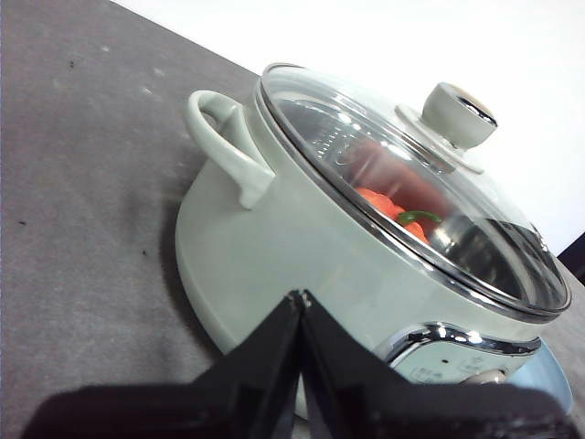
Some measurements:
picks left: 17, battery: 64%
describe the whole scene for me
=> A pale greenish-white pot with a clear glass lid sits on a grey surface, tilted in the camera's view. Something red-orange with a green stem shows through the lid, and part of a light blue dish is visible behind the pot at the lower right. Dark gripper fingers stick up from the bottom edge.
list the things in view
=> pale pot with glass lid, red-orange item with green stem, part of a blue dish, dark gripper, grey surface
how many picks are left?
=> There are 17 picks left.
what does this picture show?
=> A wrist-camera view of a pale lidded pot on a grey surface, with something red-orange inside and the gripper in the foreground.
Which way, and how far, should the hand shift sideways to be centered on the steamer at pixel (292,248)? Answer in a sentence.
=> The sideways correction needed to align the end effector with the steamer at pixel (292,248) is 0.3 centimetres left.
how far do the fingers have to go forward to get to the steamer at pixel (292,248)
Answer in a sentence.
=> The gripper's remaining advance to be level with the steamer at pixel (292,248) is 6.6 centimetres.
